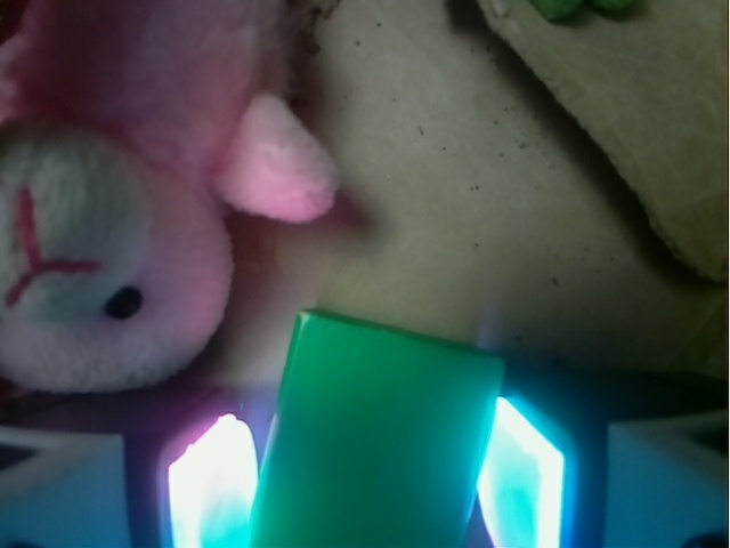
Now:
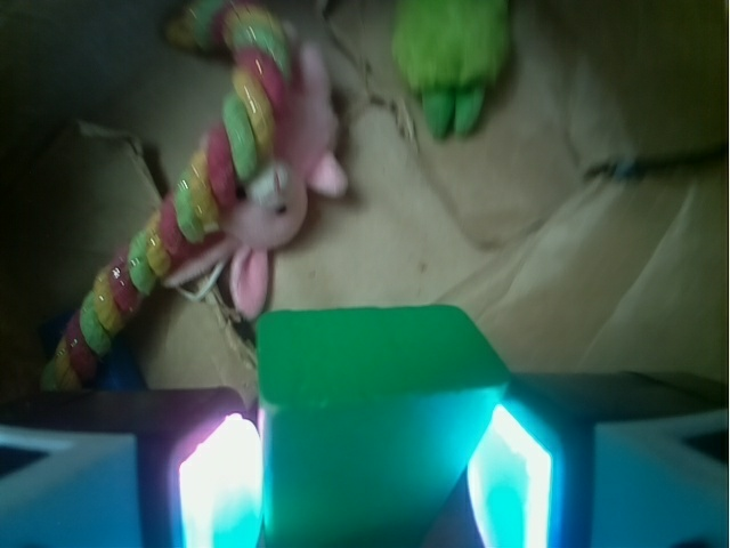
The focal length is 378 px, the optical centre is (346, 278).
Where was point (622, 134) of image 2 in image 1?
out of view
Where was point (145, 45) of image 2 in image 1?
out of view
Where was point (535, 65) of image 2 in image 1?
out of view
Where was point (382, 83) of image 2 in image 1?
out of view
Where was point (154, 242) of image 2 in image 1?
out of view
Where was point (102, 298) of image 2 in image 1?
out of view
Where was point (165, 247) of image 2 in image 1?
out of view
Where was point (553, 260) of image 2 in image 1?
out of view
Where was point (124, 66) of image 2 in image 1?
out of view
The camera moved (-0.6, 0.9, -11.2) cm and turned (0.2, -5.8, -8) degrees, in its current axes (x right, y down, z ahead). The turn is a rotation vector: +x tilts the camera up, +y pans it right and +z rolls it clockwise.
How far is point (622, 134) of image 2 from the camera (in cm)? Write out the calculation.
Same point in image 1: out of view, so can't triangulate
Depth: about 13.4 cm
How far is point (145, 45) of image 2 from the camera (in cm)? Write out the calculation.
Same point in image 1: out of view, so can't triangulate
Depth: about 16.0 cm
